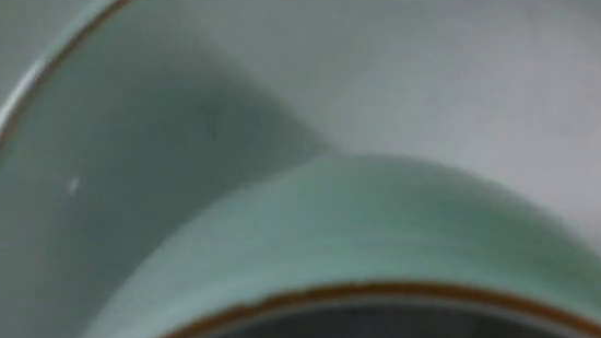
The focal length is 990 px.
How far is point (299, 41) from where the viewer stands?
190 millimetres

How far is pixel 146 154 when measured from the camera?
19.2 cm

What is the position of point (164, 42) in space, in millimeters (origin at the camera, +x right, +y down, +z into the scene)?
(-26, -24, 189)

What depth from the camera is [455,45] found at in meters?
0.19

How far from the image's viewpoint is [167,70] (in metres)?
0.19

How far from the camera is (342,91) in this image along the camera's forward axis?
0.631 ft

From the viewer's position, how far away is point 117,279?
7.60 inches

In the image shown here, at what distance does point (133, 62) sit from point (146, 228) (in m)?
0.03

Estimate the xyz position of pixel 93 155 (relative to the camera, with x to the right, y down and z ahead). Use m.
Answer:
(-0.040, -0.003, 0.192)

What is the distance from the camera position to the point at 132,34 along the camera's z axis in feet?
0.62

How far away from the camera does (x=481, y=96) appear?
0.19 metres

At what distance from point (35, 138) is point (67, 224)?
1.8cm

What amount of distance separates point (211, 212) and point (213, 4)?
4.0 cm

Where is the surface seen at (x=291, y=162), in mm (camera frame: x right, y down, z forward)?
(-2, -1, 193)

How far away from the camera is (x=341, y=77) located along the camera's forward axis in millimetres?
192

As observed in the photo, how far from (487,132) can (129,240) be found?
0.07 meters

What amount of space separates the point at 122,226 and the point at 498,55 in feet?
0.26

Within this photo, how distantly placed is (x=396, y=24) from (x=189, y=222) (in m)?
0.06
